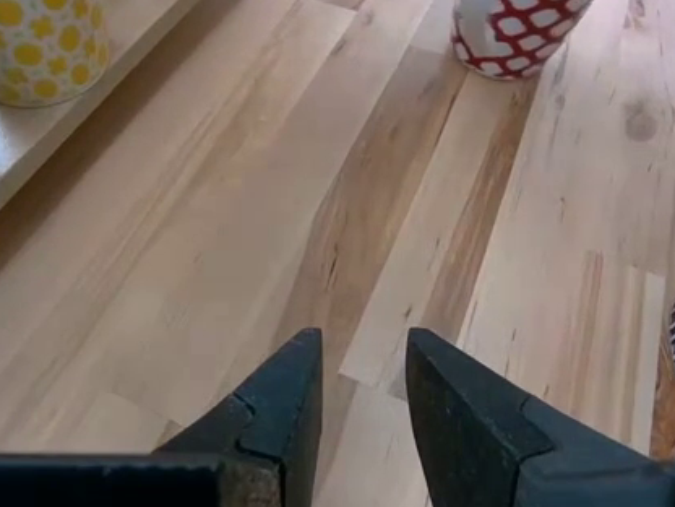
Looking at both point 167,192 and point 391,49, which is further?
point 391,49

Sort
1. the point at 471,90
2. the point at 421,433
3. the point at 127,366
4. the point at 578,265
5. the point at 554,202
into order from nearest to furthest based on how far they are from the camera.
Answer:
the point at 421,433, the point at 127,366, the point at 578,265, the point at 554,202, the point at 471,90

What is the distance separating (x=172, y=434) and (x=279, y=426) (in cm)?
16.8

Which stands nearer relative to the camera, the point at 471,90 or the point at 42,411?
the point at 42,411

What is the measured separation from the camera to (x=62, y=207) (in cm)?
26.8

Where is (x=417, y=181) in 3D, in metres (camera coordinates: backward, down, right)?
(-0.292, -0.040, 0.044)

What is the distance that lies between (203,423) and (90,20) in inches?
8.84

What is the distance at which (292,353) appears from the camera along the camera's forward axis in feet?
0.294

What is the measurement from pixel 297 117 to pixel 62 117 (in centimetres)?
12.8

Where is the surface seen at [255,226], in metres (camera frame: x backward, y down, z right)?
(-0.269, -0.014, -0.042)

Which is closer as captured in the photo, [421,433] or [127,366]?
[421,433]

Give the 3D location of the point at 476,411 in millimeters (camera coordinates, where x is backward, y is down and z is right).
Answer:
(-71, 21, 19)

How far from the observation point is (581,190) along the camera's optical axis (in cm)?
29.5

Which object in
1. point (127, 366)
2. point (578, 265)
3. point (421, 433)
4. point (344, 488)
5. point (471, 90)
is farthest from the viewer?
point (471, 90)

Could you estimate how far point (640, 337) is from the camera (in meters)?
0.249

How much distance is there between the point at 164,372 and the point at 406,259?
12.6cm

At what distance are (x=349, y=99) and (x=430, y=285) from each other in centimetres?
13.3

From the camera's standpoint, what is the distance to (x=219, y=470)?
0.112ft

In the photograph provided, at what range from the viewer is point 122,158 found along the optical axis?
0.946 ft

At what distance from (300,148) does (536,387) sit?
174 millimetres

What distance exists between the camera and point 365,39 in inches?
14.05

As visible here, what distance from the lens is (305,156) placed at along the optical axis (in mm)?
297

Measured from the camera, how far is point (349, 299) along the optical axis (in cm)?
25.1
